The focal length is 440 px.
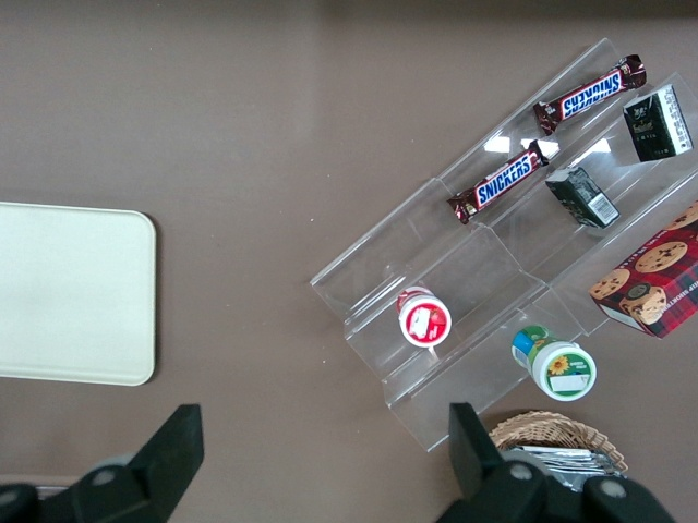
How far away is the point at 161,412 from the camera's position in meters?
0.65

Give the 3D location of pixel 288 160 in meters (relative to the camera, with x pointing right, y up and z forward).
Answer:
(-0.093, 0.135, 0.596)

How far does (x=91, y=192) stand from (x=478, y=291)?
1.844 ft

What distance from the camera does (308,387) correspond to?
634 millimetres

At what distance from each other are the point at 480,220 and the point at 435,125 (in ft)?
0.47

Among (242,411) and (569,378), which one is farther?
(242,411)

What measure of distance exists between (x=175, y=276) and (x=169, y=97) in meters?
0.25

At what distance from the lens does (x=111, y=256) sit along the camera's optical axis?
2.033 feet

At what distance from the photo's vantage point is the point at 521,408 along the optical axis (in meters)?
0.62

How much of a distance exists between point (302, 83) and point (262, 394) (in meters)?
0.45

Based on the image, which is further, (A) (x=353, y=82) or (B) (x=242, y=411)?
(B) (x=242, y=411)

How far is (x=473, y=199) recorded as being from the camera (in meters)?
0.52

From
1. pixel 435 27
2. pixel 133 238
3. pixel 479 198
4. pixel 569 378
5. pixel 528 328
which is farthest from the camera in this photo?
pixel 133 238

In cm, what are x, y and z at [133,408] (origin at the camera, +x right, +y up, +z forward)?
(-33.2, -22.4, 65.1)

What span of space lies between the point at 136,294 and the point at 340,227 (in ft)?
1.02

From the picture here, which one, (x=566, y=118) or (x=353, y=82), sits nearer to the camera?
(x=566, y=118)

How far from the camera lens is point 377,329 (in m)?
0.60

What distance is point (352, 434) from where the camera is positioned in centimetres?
64.1

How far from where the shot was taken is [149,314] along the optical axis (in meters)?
0.63

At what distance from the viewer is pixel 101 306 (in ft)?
2.07

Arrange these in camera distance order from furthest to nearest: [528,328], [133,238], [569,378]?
1. [133,238]
2. [528,328]
3. [569,378]

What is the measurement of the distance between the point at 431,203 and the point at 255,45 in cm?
31.7

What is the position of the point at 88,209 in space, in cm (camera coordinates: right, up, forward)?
(-37.6, 6.9, 61.4)
